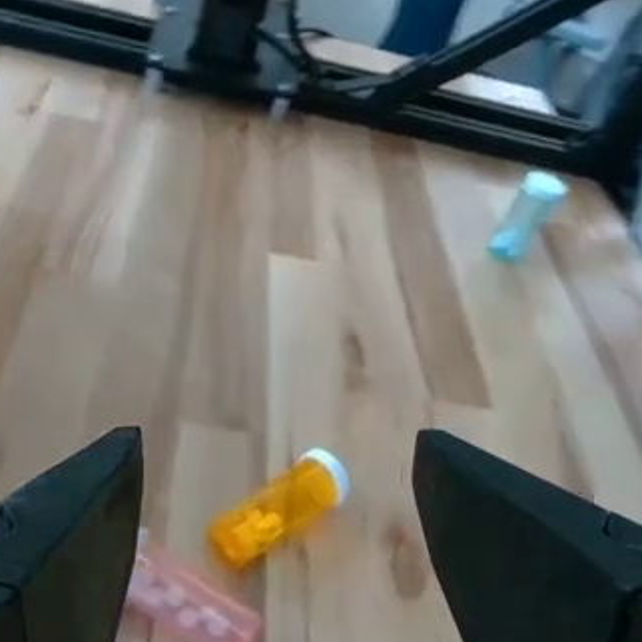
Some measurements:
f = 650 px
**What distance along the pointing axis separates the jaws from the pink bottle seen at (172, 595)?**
About 10.8 cm along the axis.

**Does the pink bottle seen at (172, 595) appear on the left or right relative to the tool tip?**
The pink bottle seen at (172, 595)? left.

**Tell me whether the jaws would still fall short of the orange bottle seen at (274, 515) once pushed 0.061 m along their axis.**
Yes.

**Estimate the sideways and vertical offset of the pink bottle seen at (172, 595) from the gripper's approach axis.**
Move 3.4 cm to the left and 12.2 cm down.

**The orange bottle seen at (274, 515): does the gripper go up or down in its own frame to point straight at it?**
The gripper should go down.

